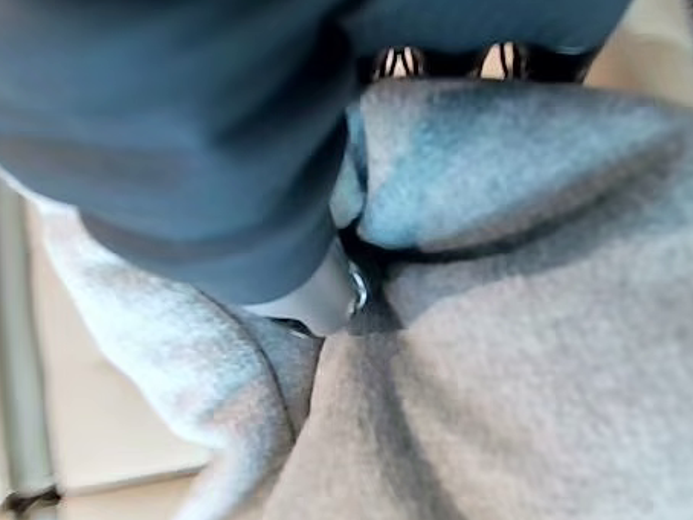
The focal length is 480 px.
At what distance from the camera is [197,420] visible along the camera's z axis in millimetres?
102

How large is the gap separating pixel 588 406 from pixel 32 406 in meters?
0.890

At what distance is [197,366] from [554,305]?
0.236 ft

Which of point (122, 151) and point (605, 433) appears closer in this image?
point (122, 151)

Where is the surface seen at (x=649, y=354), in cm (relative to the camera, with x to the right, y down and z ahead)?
(5.6, 1.8, 9.0)

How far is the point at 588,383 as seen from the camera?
92 mm

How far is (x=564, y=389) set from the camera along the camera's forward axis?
9.3 cm

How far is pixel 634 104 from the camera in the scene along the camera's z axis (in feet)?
0.299

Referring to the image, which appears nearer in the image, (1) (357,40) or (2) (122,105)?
(2) (122,105)

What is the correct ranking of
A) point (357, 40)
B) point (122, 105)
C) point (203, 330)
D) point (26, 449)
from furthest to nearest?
point (26, 449) > point (203, 330) > point (357, 40) > point (122, 105)

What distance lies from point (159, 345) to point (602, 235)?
87mm

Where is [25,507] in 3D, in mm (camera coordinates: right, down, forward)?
(-506, 390, 727)

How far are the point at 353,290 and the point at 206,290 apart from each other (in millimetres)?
30

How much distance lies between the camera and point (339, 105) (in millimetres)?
70

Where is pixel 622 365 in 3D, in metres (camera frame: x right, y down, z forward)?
(0.052, 0.020, 0.091)

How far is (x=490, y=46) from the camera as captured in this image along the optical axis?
0.086 metres

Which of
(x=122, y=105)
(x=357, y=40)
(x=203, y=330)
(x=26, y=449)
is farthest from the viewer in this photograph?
(x=26, y=449)

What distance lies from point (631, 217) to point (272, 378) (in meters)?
0.077

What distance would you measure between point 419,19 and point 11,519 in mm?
931

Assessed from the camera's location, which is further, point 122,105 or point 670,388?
point 670,388

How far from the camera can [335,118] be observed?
7.2 centimetres

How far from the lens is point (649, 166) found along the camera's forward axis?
88mm

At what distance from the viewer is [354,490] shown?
0.095 metres
